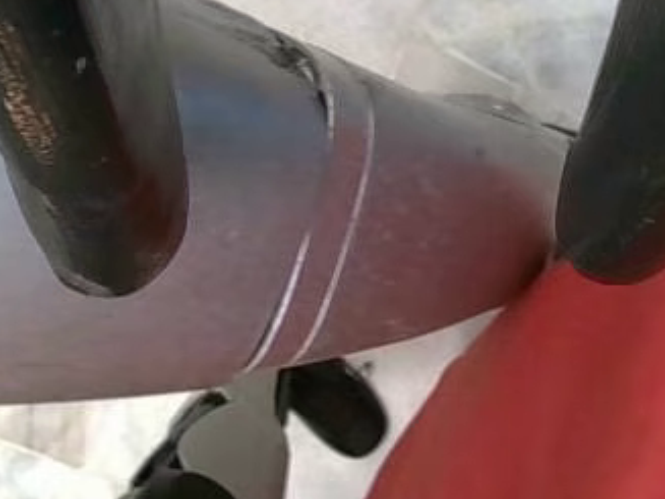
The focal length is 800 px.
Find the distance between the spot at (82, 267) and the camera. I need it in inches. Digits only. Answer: 3.6
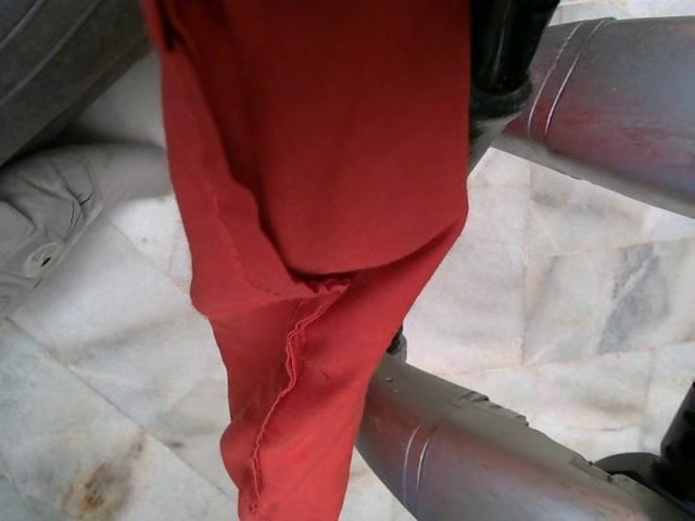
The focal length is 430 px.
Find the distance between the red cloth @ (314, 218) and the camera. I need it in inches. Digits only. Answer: 2.6
